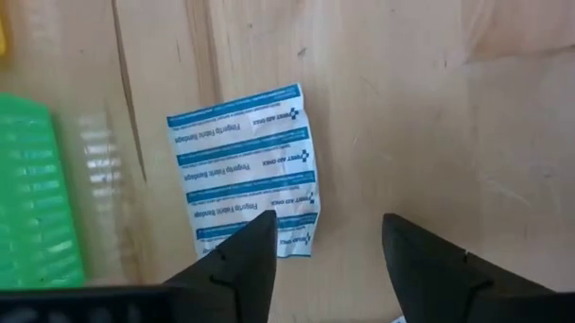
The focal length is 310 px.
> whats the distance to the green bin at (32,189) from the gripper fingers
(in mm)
121
